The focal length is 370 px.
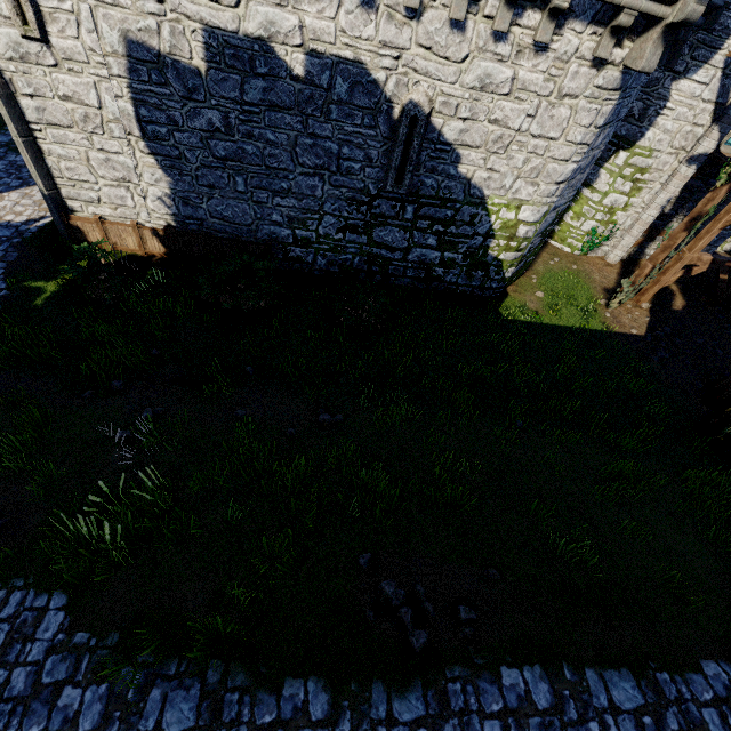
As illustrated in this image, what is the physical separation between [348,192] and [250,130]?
2.96m

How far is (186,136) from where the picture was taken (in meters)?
9.43

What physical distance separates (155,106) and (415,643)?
40.2ft

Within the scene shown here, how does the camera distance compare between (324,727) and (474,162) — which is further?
(474,162)

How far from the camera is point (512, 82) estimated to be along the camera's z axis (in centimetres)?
878

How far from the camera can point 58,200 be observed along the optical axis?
10469mm

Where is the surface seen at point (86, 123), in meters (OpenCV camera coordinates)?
(-6.96, -6.02, 9.11)

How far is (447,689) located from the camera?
15.3ft

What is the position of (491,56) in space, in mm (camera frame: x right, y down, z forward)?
(2895, -7086, 8383)

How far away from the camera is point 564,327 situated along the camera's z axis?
45.1ft

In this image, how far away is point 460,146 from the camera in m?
9.85

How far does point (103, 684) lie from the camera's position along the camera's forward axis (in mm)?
4723

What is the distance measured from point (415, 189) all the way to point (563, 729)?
1150 cm

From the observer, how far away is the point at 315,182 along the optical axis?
34.3 ft

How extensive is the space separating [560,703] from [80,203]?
50.1 ft

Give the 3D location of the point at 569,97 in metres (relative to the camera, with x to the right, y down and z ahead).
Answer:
(5.06, -6.64, 9.06)

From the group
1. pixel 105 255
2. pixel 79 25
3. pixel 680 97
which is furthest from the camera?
pixel 680 97

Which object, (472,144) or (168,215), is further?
(168,215)

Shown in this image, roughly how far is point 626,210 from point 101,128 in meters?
19.1

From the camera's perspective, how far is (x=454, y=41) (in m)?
8.16

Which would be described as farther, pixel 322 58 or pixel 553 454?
pixel 553 454

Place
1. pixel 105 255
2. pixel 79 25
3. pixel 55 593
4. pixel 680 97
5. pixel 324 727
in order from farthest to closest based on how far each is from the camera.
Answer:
pixel 680 97 > pixel 105 255 > pixel 79 25 > pixel 55 593 > pixel 324 727

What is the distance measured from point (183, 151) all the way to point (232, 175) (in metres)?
1.28
